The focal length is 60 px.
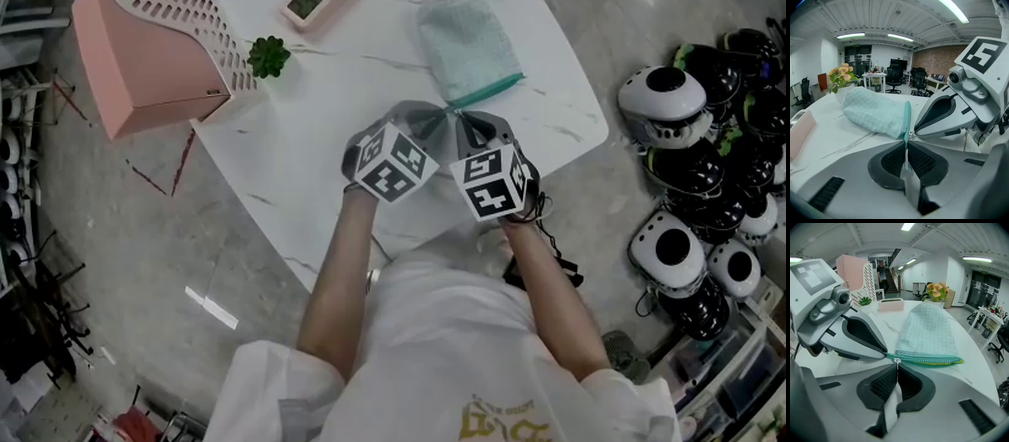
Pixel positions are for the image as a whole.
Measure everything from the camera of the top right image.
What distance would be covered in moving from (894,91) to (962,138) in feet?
8.598

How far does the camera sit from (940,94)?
0.363 feet

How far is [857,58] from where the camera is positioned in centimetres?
314.9

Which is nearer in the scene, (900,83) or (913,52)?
(900,83)

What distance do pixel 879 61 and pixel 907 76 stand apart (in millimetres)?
2137

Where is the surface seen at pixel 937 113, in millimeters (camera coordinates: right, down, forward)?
(78, 8, 120)

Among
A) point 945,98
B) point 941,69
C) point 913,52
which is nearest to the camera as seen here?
point 945,98

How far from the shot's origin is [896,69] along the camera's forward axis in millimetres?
2218

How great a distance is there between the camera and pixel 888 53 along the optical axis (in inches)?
137.55

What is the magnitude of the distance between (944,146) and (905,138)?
87 mm

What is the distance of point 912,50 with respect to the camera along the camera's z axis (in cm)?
358.8

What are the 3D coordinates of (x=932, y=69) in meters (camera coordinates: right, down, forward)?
(1.550, -1.910, 2.555)

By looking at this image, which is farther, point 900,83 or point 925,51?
point 925,51

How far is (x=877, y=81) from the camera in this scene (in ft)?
9.691

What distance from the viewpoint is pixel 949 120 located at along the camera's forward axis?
0.074 meters

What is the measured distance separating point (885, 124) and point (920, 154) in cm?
8.3

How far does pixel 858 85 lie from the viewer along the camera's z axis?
2.564 meters
